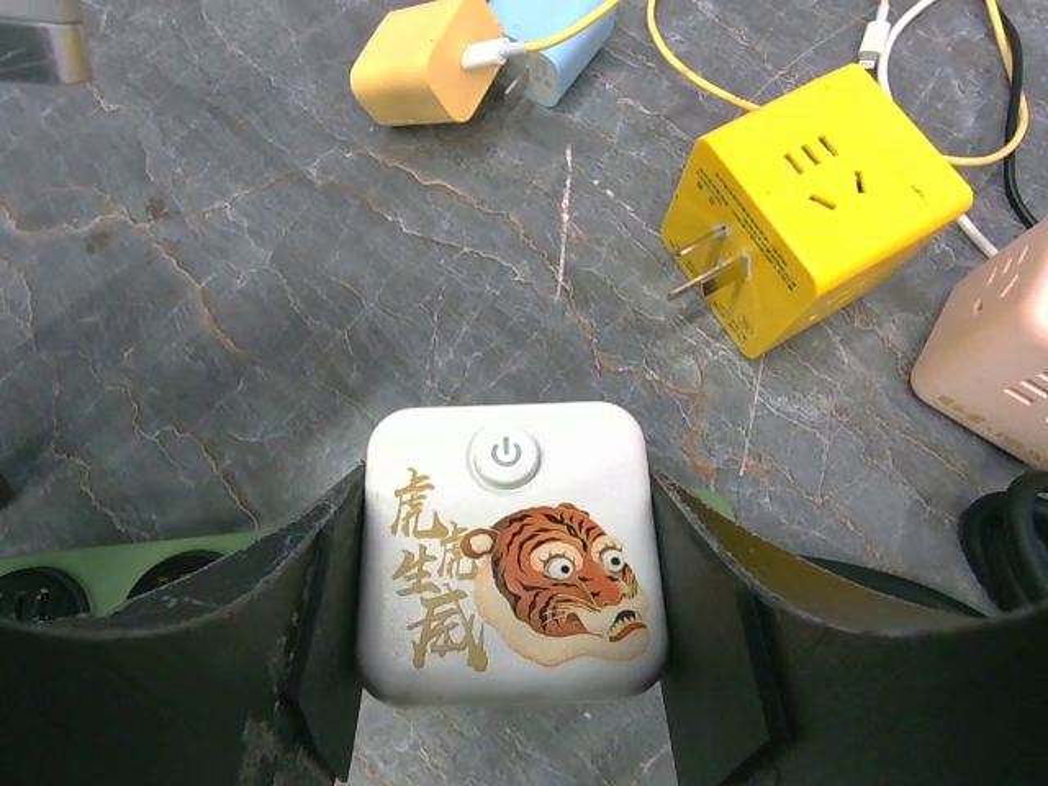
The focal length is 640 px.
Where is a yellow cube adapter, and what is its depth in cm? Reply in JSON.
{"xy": [803, 200], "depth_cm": 18.0}
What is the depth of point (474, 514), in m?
0.124
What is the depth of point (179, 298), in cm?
23.5
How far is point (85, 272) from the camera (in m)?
0.238
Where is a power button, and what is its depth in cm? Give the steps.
Location: (503, 454)
Edges: (470, 457), (539, 457)
Apparent span = 539 − 470 = 69 px
Actual span ≈ 1.3 cm
Distance = focal length × actual span / apparent span = 640 × 1.3 / 69 = 12.1 cm
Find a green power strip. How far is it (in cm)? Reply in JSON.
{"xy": [53, 585], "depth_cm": 19.2}
